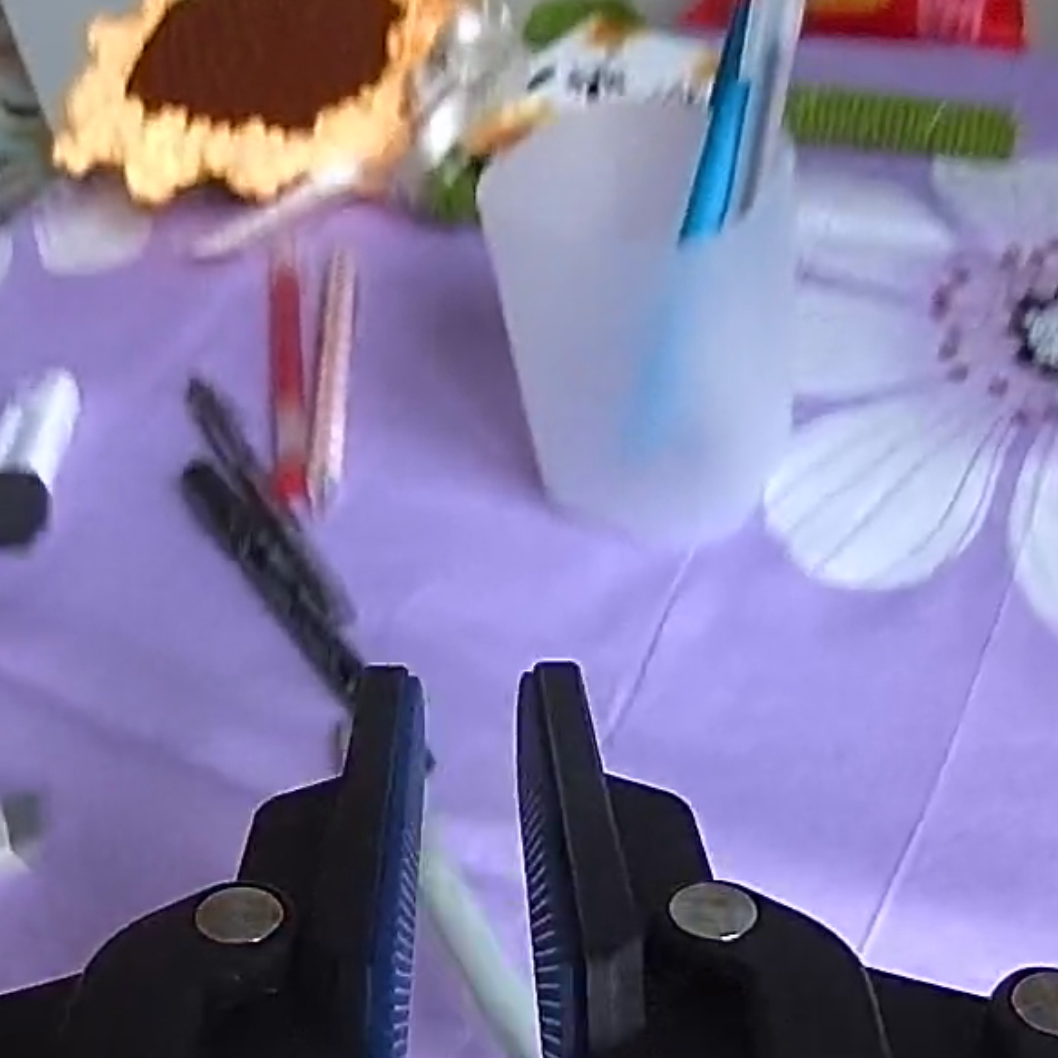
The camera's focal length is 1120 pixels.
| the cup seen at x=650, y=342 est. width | 6.9 cm |
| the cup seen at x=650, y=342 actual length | 11.2 cm |
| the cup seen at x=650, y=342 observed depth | 24.7 cm |
